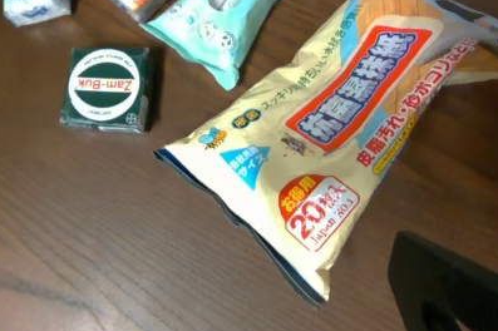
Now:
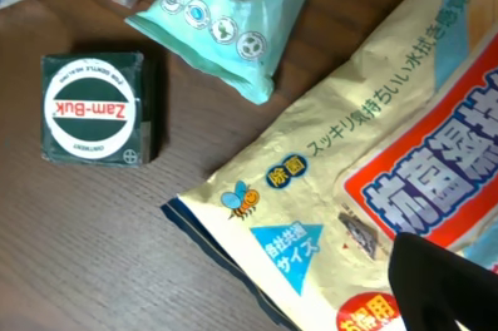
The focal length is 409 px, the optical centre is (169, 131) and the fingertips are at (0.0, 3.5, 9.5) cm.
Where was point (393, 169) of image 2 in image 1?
[316, 109]
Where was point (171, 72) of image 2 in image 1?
[166, 70]
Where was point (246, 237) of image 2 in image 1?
[216, 159]
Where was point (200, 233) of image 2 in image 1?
[180, 167]
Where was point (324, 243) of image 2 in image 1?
[271, 156]
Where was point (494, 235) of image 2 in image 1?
[372, 123]
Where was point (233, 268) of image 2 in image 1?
[205, 190]
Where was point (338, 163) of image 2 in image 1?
[281, 112]
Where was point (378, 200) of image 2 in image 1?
[307, 126]
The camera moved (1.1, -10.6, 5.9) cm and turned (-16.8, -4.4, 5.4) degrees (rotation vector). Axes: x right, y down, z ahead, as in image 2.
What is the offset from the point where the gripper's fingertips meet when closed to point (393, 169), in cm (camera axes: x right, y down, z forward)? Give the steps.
Same point in image 1: (316, 109)
Lens distortion: small
Without the rotation = (316, 109) rotated by (16.8, 4.4, -5.4) degrees = (355, -37)
Shift in y = -37 - 169 = -206 px
Pixels from centre = -37 - 131 = -168 px
Depth = (focal length * move down - pixels from centre * move ahead) / shift = (409 * (-10.6) - (-168) * 5.9) / (-206) = (-4335.4 - (-991.2)) / (-206) = -3344.2 / (-206) = 16.2 cm
Right of the camera = (x - centre x) * depth / focal length = (393 - 169) * 16.2 / 409 = 8.9 cm
Down from the camera = (y - centre y) * depth / focal length = (169 - 131) * 16.2 / 409 = 1.5 cm
From the fingertips = (right, down, depth) - fingertips = (8.9, 1.5, 16.2) - (0.0, 3.5, 9.5) = (8.9, -2.0, 6.7) cm
Between the fingers? no
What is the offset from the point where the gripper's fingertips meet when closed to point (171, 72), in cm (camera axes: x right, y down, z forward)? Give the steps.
Same point in image 1: (166, 70)
Lens distortion: small
Without the rotation = (166, 70) rotated by (16.8, 4.4, -5.4) degrees = (186, -63)
Shift in y = -63 - 72 = -135 px
Pixels from centre = -63 - 131 = -194 px
Depth = (focal length * move down - pixels from centre * move ahead) / shift = (409 * (-10.6) - (-194) * 5.9) / (-135) = (-4335.4 - (-1144.6)) / (-135) = -3190.8 / (-135) = 23.6 cm
Right of the camera = (x - centre x) * depth / focal length = (171 - 169) * 23.6 / 409 = 0.1 cm
Down from the camera = (y - centre y) * depth / focal length = (72 - 131) * 23.6 / 409 = -3.4 cm
From the fingertips = (right, down, depth) - fingertips = (0.1, -3.4, 23.6) - (0.0, 3.5, 9.5) = (0.1, -6.9, 14.1) cm
Between the fingers? no
